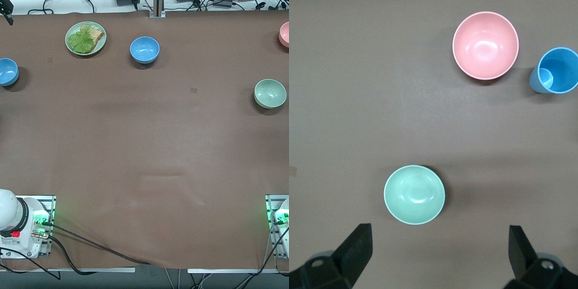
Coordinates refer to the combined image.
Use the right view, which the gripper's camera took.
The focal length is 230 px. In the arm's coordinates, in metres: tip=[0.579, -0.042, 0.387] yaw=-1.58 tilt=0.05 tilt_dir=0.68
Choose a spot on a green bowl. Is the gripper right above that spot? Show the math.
Green bowl: at (414, 194)
Where the gripper would land: (456, 156)
Gap right in the image: about -0.102 m
Gap up in the image: about -0.089 m
Image right, in the arm's axes = (cos(yaw), sin(yaw)) = (cos(-1.58), sin(-1.58)) = (-0.009, -1.000)
Image up, in the arm's axes = (-sin(yaw), cos(yaw)) = (1.000, -0.009)
Move = gap right * image right + gap up * image up = -0.102 * (-0.009, -1.000) + (-0.089) * (1.000, -0.009) = (-0.088, 0.103) m
Goal = tip + move = (0.579, -0.042) + (-0.088, 0.103) = (0.491, 0.061) m
Length of the move = sqrt((-0.088)^2 + 0.103^2) = 0.135 m
Lined up (within 0.02 m)? 0.135 >= 0.02, so no
